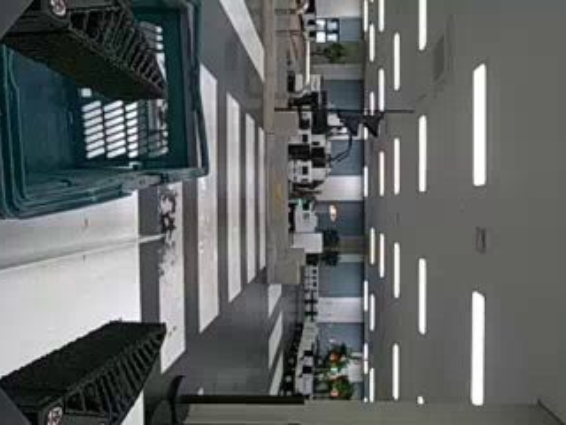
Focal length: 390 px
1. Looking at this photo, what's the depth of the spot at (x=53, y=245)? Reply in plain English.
I'd estimate 0.45 metres.
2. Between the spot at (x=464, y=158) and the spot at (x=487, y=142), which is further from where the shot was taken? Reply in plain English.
The spot at (x=464, y=158) sits farther back.
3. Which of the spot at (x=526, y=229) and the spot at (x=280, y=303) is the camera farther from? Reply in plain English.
I think the spot at (x=280, y=303).
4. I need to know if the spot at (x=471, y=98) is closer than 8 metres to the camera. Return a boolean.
true
